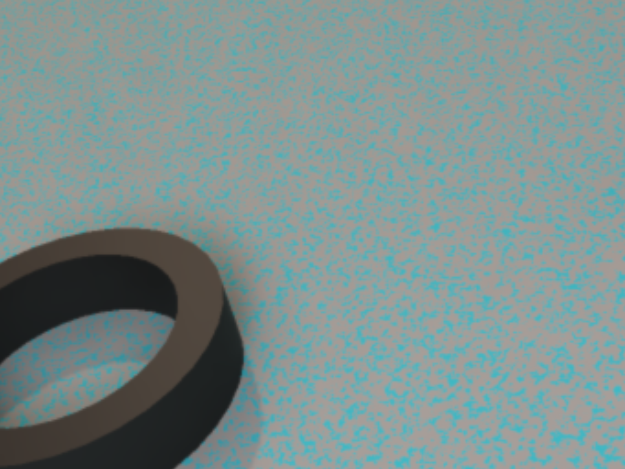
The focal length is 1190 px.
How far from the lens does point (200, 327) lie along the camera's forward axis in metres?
0.351

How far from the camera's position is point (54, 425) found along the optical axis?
332mm

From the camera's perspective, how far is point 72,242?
0.403 meters

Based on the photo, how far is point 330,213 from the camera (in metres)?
0.424

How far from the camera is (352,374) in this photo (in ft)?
1.165

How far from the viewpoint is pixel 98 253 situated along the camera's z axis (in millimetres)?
394

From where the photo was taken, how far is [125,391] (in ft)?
1.102

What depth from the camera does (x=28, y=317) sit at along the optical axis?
0.402 metres
